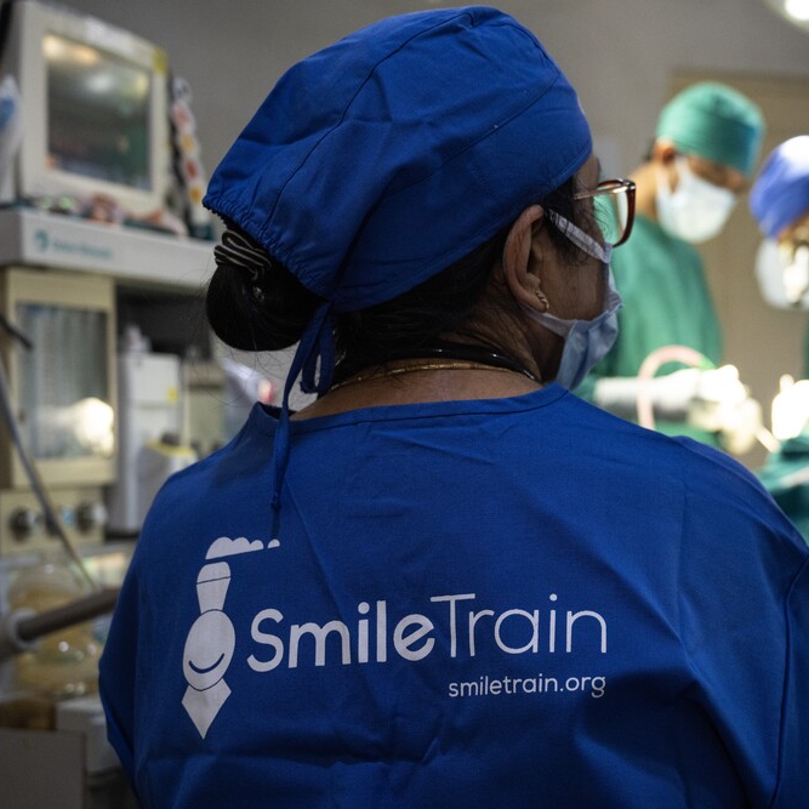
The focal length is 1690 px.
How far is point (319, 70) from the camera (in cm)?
113.5
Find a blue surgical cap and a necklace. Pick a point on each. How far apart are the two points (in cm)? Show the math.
Blue surgical cap: at (400, 153), depth ~ 109.6 cm
Necklace: at (414, 369), depth ~ 115.0 cm
Difference in the image plane ~ 13.9 cm
Depth difference = 115.0 - 109.6 = 5.4 cm
Straight-line distance = sqrt(difference in the image plane**2 + depth difference**2) = sqrt(13.9**2 + 5.4**2) = 14.9 cm
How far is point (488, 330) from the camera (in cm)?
117.5
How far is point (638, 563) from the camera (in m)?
1.070
